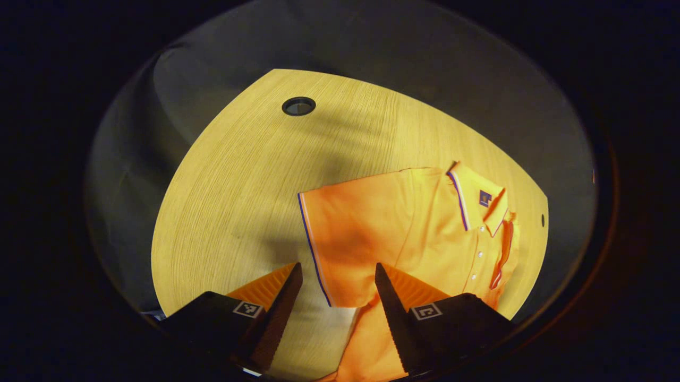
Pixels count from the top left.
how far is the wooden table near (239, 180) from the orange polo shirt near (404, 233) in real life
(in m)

0.210 meters.

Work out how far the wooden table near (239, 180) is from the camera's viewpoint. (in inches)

7.1 inches.

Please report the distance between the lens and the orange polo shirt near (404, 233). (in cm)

18.4 centimeters.

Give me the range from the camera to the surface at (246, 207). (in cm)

17.2 centimeters.

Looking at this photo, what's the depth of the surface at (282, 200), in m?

0.180 meters.

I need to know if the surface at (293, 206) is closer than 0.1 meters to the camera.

No.

